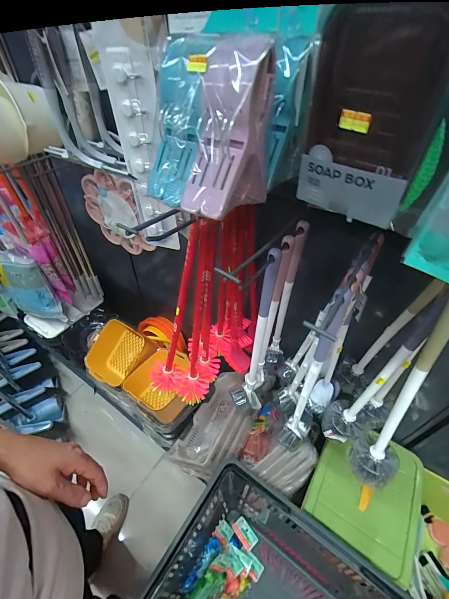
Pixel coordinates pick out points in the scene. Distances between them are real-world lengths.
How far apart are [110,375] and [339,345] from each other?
3.276 feet

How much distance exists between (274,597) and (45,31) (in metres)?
1.153

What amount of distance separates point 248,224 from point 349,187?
1.391 feet

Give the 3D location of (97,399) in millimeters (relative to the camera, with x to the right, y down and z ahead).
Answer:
(-715, 566, 1544)

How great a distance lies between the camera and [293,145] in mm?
328

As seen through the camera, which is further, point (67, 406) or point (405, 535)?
point (67, 406)

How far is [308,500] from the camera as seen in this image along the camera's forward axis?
0.790 meters

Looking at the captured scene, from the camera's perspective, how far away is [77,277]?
3.855ft

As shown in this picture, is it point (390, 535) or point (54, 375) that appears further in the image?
point (54, 375)

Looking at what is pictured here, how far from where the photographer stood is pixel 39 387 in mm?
1352

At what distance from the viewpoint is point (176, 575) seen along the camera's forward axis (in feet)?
2.014

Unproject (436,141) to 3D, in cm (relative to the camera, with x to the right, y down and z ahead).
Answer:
(21.1, -15.7, 27.2)

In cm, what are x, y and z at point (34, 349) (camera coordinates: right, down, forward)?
(-102.8, 26.9, 148.2)

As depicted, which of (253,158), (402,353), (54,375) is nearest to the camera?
(253,158)

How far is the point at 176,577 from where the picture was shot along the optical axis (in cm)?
61.2

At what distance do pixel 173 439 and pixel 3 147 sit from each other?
1.053 m

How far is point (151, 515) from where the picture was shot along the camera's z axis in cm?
127.1

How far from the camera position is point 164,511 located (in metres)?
1.283

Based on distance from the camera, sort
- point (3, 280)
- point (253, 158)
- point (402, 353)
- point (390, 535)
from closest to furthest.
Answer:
point (253, 158) → point (402, 353) → point (390, 535) → point (3, 280)

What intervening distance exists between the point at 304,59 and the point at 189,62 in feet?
0.403

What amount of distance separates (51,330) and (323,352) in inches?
51.67

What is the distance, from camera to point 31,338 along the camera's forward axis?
1.512 metres
